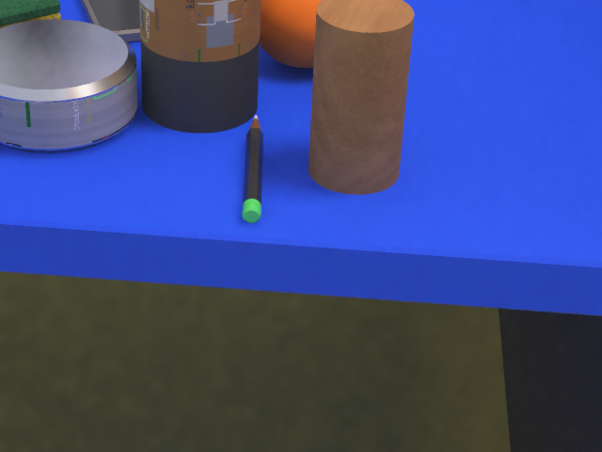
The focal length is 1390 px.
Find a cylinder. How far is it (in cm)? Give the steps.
Position in the image: (359, 93)
Endpoints: (313, 94), (406, 99)
Apparent size = sqrt((406 - 313)**2 + (99 - 94)**2) = 93 px
True size ~ 4.3 cm
Distance from the camera = focal length * true size / apparent size = 1390 * 4.3 / 93 = 64.3 cm
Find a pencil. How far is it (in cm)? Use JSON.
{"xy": [253, 173], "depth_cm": 65.5}
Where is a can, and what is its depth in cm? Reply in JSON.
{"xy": [64, 86], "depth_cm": 66.2}
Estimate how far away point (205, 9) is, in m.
0.66
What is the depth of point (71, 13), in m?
0.81
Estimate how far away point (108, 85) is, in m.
0.67
